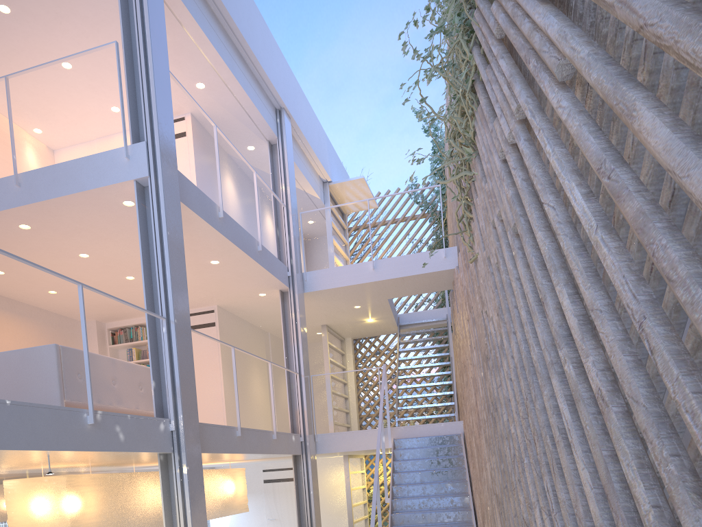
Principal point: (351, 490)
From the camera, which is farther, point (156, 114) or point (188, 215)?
point (188, 215)

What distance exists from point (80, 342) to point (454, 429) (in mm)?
3333

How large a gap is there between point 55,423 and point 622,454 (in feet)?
6.43

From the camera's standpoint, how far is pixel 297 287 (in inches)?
177

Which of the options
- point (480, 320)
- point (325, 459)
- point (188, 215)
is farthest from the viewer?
point (325, 459)

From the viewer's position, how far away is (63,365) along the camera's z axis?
8.39ft

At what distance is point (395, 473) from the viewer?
4.04m

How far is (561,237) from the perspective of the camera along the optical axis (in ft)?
3.02

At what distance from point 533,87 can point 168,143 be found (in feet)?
6.80

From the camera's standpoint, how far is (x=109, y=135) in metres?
4.26

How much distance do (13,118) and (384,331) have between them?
11.9ft

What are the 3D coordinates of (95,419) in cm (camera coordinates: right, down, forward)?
(-102, -28, 225)

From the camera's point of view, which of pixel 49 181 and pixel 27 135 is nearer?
pixel 49 181

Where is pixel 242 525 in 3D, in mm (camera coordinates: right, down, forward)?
(-1318, 430, 6841)

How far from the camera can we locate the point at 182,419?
2.74 metres

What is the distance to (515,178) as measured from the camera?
1306 mm

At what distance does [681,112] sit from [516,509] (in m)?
1.16

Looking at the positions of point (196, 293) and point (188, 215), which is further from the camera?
point (196, 293)

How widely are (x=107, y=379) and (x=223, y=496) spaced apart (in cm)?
216

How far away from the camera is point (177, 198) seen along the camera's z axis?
282cm

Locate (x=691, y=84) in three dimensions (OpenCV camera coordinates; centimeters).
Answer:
(35, -42, 58)

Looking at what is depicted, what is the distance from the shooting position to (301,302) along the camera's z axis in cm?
455

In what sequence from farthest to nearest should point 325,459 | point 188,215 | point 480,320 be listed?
point 325,459 → point 188,215 → point 480,320
